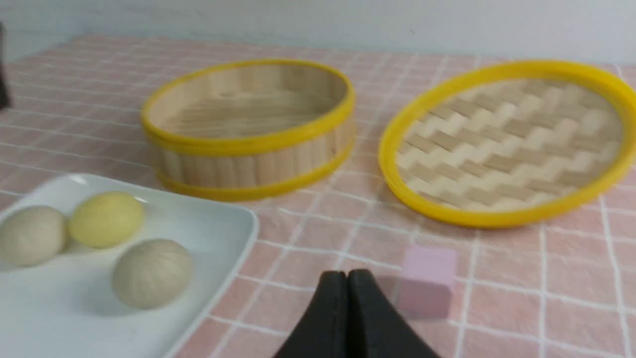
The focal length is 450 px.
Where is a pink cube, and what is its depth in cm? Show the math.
Pixel: (429, 266)
Opposite edges: (421, 317), (433, 248)
Size in the image = √((433 − 421)² + (317 − 248)²) = 70 px
Actual size ≈ 4.7 cm
Depth = focal length × actual size / size in the image = 450 × 4.7 / 70 = 30.2 cm
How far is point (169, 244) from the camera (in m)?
0.326
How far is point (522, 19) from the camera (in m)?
0.669
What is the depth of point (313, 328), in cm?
8.5
